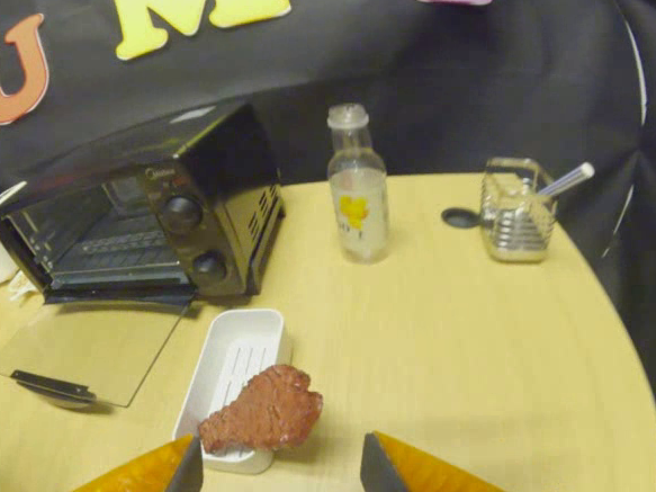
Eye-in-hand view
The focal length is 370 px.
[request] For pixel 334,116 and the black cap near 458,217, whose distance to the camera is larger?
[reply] The black cap near 458,217.
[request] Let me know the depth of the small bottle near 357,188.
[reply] Approx. 0.370 m.
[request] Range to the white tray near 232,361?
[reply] Approx. 0.305 m.
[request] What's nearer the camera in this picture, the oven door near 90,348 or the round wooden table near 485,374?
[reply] The round wooden table.
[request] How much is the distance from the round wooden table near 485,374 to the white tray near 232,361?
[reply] Approx. 0.238 m.
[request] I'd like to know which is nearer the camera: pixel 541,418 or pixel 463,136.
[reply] Pixel 541,418.
